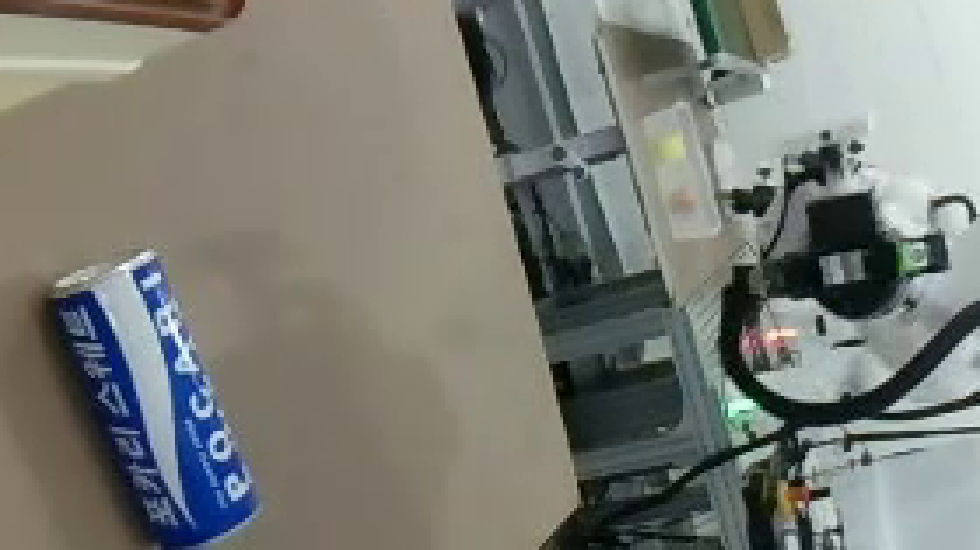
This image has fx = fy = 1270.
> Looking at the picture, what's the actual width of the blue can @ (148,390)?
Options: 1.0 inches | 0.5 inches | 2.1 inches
2.1 inches
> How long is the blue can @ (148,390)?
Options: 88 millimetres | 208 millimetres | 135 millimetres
135 millimetres
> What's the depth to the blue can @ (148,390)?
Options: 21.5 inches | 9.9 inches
21.5 inches
